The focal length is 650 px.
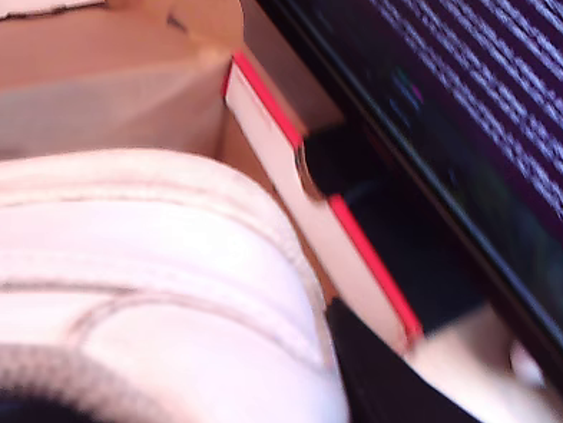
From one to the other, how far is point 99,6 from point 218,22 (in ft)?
0.47

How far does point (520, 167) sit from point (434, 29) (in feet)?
0.28

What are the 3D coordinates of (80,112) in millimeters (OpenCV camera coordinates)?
(-119, -59, 384)

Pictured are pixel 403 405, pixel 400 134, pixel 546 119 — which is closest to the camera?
pixel 403 405

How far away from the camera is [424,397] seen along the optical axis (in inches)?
3.66

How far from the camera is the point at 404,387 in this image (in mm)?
96

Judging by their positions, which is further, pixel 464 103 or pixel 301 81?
pixel 301 81

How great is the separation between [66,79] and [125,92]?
0.04m

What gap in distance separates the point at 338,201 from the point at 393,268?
0.12 m

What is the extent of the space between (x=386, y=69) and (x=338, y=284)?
128 millimetres

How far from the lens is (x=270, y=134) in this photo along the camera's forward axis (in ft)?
1.30

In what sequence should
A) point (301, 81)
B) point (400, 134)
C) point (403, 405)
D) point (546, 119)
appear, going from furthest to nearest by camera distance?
1. point (301, 81)
2. point (400, 134)
3. point (546, 119)
4. point (403, 405)

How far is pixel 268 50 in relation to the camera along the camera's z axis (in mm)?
592

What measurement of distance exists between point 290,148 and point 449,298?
17.8cm

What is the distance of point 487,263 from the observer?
347mm

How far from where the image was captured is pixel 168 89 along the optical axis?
0.40m

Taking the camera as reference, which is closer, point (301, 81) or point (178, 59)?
point (178, 59)

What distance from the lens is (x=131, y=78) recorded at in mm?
385

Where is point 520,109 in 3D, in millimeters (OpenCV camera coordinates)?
(115, -49, 311)

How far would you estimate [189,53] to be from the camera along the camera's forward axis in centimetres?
41.5

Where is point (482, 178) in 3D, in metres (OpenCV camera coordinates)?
(0.105, -0.017, 0.339)

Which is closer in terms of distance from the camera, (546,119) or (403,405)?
(403,405)

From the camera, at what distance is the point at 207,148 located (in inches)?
17.82
